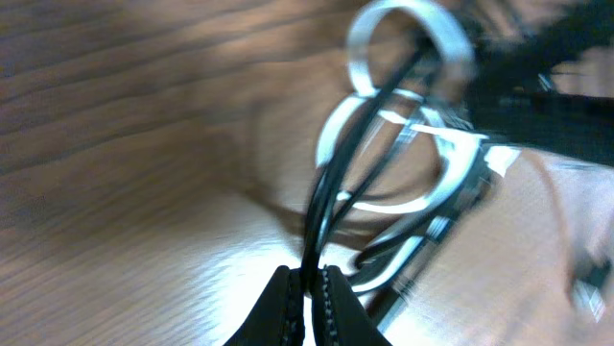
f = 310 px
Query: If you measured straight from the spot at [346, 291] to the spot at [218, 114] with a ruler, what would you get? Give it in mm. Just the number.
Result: 100
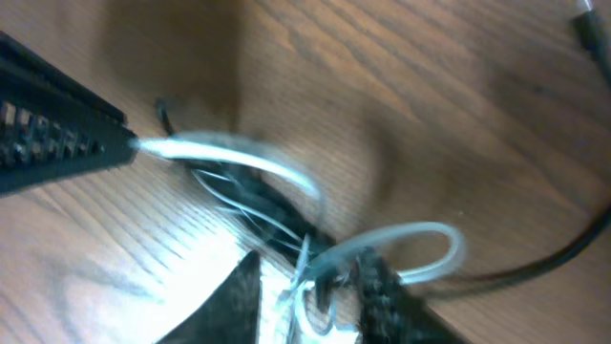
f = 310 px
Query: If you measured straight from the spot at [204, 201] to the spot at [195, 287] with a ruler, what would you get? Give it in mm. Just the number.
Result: 57
